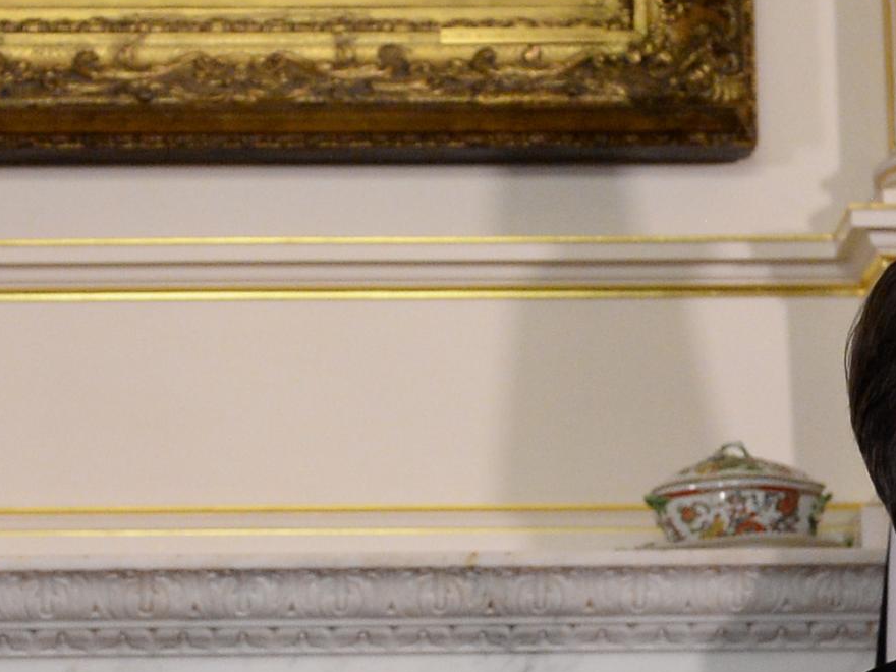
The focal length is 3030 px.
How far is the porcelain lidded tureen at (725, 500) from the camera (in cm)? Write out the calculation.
Opposite edges: (644, 497), (830, 491)
True span ≈ 24.3 cm
Apparent span = √((830 − 644)² + (497 − 491)²) = 186 px
Distance = focal length × true span / apparent span = 3030 × 24.3 / 186 = 395.9 cm
